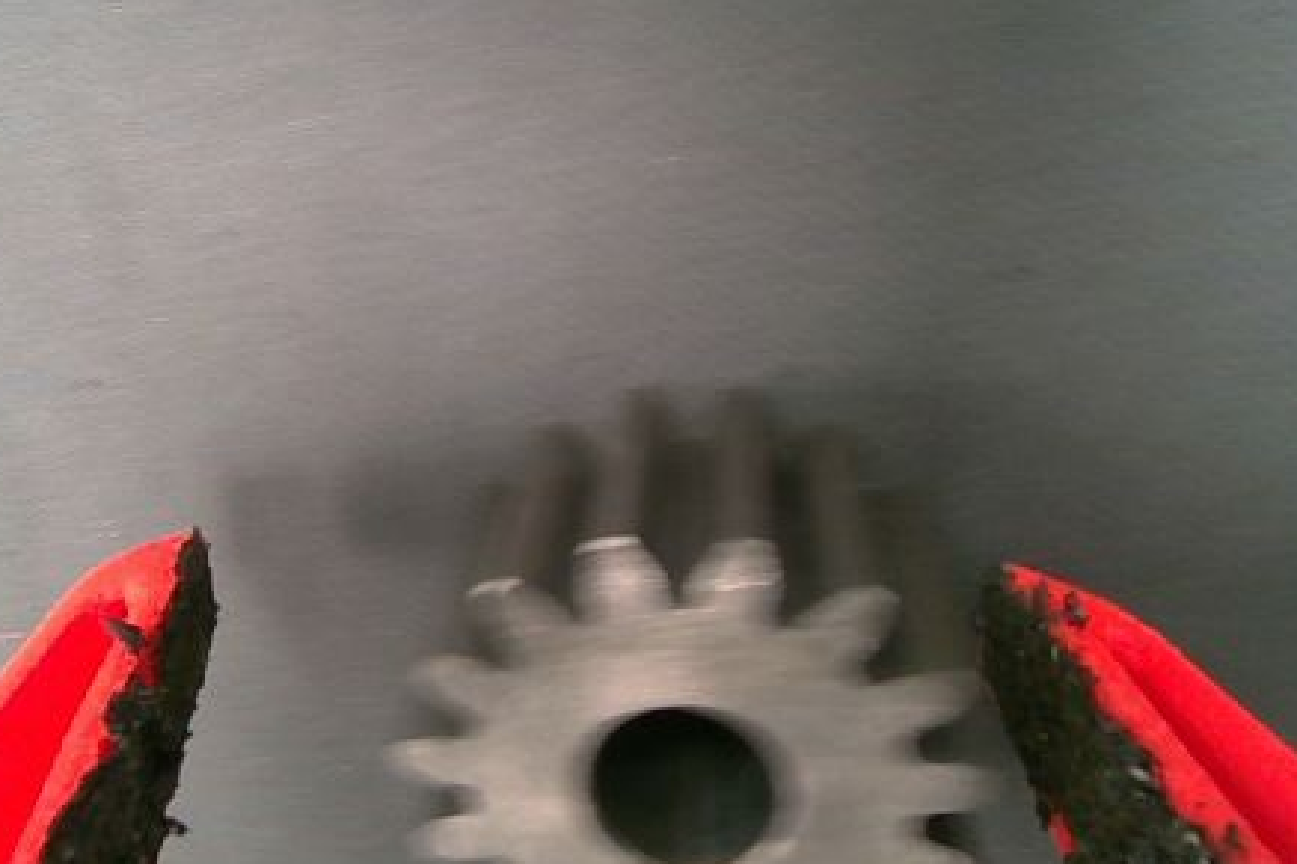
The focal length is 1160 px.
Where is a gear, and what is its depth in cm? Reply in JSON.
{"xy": [633, 675], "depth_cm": 8.6}
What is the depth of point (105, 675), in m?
0.08
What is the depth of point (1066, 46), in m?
0.09
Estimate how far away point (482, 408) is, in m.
0.10
